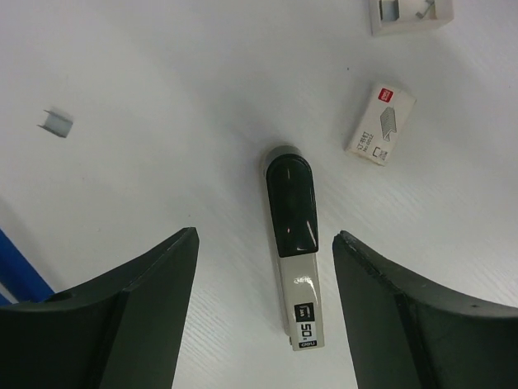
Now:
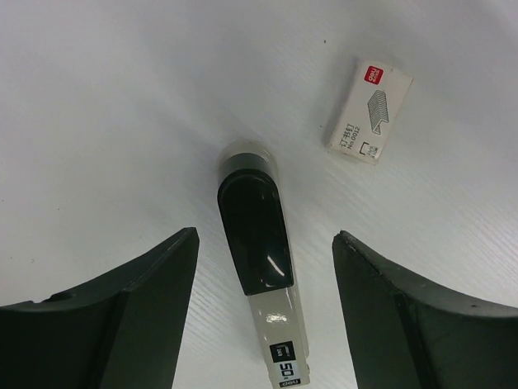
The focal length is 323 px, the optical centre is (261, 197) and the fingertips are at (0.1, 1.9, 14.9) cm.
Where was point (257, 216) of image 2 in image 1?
[296, 191]
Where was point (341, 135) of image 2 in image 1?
[358, 141]
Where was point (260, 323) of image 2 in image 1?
[288, 284]
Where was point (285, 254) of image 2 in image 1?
[315, 223]
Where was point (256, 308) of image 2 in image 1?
[287, 270]
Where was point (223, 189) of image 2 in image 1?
[272, 168]
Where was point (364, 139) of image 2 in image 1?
[377, 144]
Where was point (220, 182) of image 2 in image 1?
[267, 166]
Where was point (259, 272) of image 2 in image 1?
[293, 237]
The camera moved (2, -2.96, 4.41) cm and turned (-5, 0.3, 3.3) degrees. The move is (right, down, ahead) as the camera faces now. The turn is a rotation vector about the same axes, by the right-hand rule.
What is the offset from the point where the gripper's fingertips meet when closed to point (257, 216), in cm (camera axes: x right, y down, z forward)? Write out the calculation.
Same point in image 1: (296, 191)
Lens distortion: small
Without the rotation = (296, 191) rotated by (5, -0.3, -3.3) degrees = (293, 161)
Shift in y = 161 - 216 = -55 px
Pixels from centre = 161 - 197 = -36 px
Depth = (focal length * move down - pixels from centre * move ahead) / shift = (323 * (-2.96) - (-36) * 4.41) / (-55) = (-956.08 - (-158.76)) / (-55) = -797.32 / (-55) = 14.5 cm
Right of the camera = (x - centre x) * depth / focal length = (257 - 261) * 14.5 / 323 = -0.2 cm
Down from the camera = (y - centre y) * depth / focal length = (216 - 197) * 14.5 / 323 = 0.9 cm
From the fingertips = (right, down, depth) - fingertips = (-0.2, 0.9, 14.5) - (0.1, 1.9, 14.9) = (-0.3, -1.0, -0.4) cm
Between the fingers? maybe
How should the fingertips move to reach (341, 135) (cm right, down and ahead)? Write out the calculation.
Same point in image 1: (358, 141)
Lens distortion: small
Without the rotation = (358, 141) rotated by (5, -0.3, -3.3) degrees = (354, 106)
Shift in y = 106 - 135 = -29 px
Pixels from centre = 106 - 197 = -91 px
Depth = (focal length * move down - pixels from centre * move ahead) / shift = (323 * (-2.96) - (-91) * 4.41) / (-29) = (-956.08 - (-401.31)) / (-29) = -554.77 / (-29) = 19.1 cm
Right of the camera = (x - centre x) * depth / focal length = (341 - 261) * 19.1 / 323 = 4.7 cm
Down from the camera = (y - centre y) * depth / focal length = (135 - 197) * 19.1 / 323 = -3.7 cm
From the fingertips = (right, down, depth) - fingertips = (4.7, -3.7, 19.1) - (0.1, 1.9, 14.9) = (4.6, -5.6, 4.2) cm
Between the fingers? no
